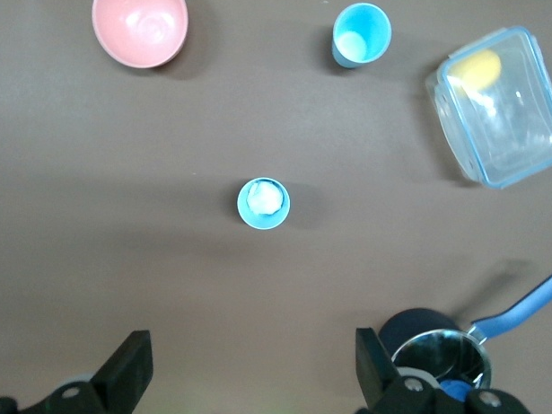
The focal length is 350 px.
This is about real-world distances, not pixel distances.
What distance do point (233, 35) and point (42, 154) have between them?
1.230 feet

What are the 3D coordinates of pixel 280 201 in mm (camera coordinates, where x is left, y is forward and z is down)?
(-7, 582, -9)

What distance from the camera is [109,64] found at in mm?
556

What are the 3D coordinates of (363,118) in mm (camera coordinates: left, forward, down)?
(-143, 565, -143)

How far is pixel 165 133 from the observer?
57.3 cm

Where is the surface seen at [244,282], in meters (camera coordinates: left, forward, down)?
(0.056, 0.615, 0.133)

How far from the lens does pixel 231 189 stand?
23.16 inches

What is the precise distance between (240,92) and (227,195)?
16.9 cm

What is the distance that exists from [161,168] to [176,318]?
0.888 ft

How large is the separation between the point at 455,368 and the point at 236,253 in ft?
1.428

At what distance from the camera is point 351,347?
0.633m

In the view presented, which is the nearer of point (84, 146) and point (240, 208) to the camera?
point (240, 208)

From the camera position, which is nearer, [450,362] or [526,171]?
[526,171]

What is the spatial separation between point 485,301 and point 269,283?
0.387 m

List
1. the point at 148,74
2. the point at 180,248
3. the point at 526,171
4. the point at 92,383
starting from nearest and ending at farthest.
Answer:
the point at 92,383 → the point at 526,171 → the point at 148,74 → the point at 180,248

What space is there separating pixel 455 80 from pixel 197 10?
40.4 centimetres

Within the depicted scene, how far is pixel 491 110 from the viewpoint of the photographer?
50.2 centimetres

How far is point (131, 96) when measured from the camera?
0.564m

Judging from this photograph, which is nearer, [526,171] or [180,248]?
[526,171]

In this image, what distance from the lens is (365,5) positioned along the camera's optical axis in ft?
1.573

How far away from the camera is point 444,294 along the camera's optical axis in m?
0.613

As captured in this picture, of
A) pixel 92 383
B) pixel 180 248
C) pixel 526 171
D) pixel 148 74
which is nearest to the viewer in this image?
pixel 92 383

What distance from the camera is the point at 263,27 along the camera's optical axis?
1.782ft
